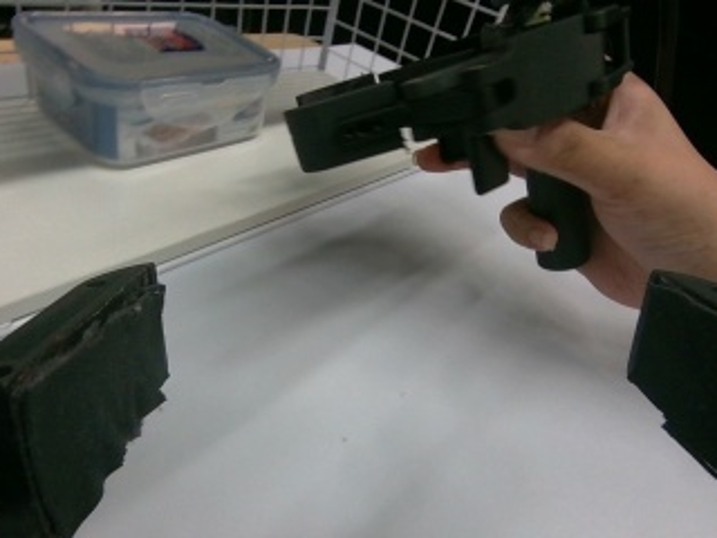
### If you measured from the camera, would the surface at (184,81) or the surface at (92,377) be closer?
the surface at (92,377)

### If you measured from the camera, would the surface at (137,88) or the surface at (545,117) be closer?
the surface at (545,117)

### If you measured from the camera, would the surface at (433,501) or the surface at (397,335) be closer?
the surface at (433,501)

### Distance of the surface at (576,61) from the lens?
roughly 172 mm

